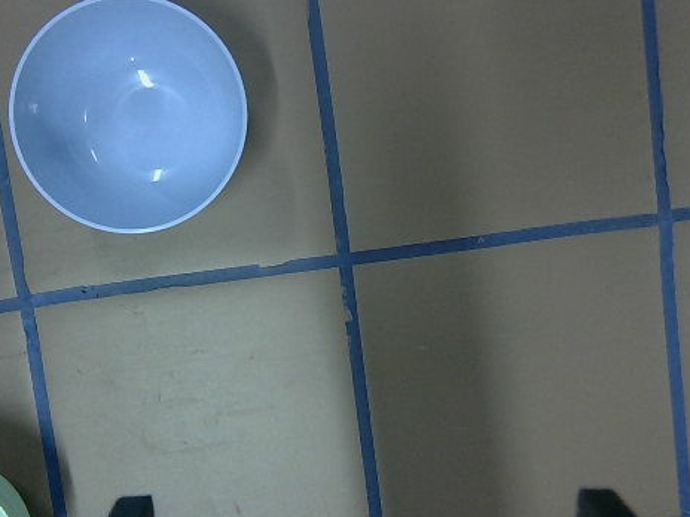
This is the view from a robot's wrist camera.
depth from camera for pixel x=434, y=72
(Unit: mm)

around 503 millimeters

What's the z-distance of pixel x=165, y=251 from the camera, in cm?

around 51.2 centimeters

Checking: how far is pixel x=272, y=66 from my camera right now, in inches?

around 19.5 inches

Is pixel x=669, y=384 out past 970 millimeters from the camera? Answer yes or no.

no

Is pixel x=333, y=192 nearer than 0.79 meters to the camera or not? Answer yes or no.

yes

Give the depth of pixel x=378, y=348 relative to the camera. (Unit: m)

around 0.530 meters

